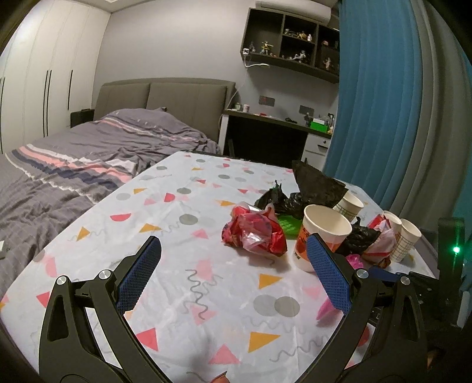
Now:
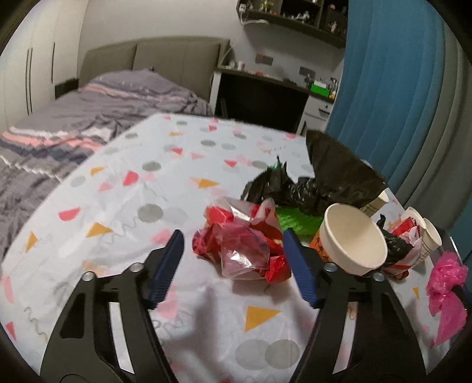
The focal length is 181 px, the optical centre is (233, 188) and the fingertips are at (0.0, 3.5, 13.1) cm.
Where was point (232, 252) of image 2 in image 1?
[249, 234]
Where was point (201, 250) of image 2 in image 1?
[227, 239]
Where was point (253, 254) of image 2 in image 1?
[262, 235]
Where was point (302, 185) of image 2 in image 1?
[292, 197]
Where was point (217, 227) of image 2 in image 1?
[240, 217]
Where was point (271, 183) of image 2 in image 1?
[272, 198]
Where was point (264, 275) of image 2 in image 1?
[269, 248]
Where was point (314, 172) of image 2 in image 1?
[299, 187]
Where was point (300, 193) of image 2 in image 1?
[291, 202]
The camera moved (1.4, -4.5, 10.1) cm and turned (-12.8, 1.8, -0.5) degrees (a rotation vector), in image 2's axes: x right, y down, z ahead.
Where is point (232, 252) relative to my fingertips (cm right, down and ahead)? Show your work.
In image 1: (249, 234)
Lens distortion: small
Corrected for the turn = (249, 234) rotated by (12.8, -1.8, 0.5) degrees = (243, 193)
Disparity in y = 193 - 252 = -59 px
Pixels from centre = 193 - 188 = 5 px
Depth = (focal length * move down - pixels from centre * move ahead) / disparity = (181 * (-4.5) - 5 * 10.1) / (-59) = (-814.5 - 50.5) / (-59) = -865 / (-59) = 14.7 cm
Right of the camera ~ -0.1 cm
Down from the camera ~ 5.5 cm
From the fingertips = (right, down, depth) - fingertips = (-0.1, 5.5, 14.7) - (0.0, 3.5, 13.1) = (-0.1, 2.0, 1.6) cm
Between the fingers? no
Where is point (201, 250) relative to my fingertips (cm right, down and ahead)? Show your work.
In image 1: (227, 239)
Lens distortion: small
Corrected for the turn = (227, 239) rotated by (12.8, -1.8, 0.5) degrees = (221, 197)
Disparity in y = 197 - 250 = -53 px
Pixels from centre = 197 - 188 = 9 px
Depth = (focal length * move down - pixels from centre * move ahead) / disparity = (181 * (-4.5) - 9 * 10.1) / (-53) = (-814.5 - 90.9) / (-53) = -905.4 / (-53) = 17.1 cm
Right of the camera ~ -3.2 cm
Down from the camera ~ 6.3 cm
From the fingertips = (right, down, depth) - fingertips = (-3.2, 6.3, 17.1) - (0.0, 3.5, 13.1) = (-3.2, 2.8, 4.0) cm
Between the fingers? no
